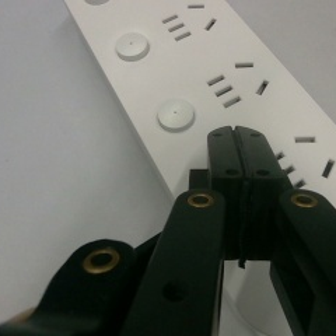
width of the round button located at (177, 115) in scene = 0.6 in
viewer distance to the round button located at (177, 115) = 4.7 in
